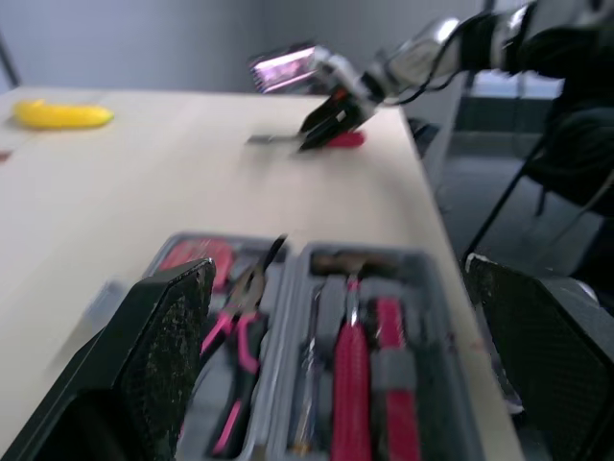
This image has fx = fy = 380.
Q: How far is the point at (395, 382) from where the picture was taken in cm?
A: 24
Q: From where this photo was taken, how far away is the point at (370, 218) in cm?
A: 41
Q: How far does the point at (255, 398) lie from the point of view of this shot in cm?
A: 23
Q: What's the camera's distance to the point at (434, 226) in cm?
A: 40
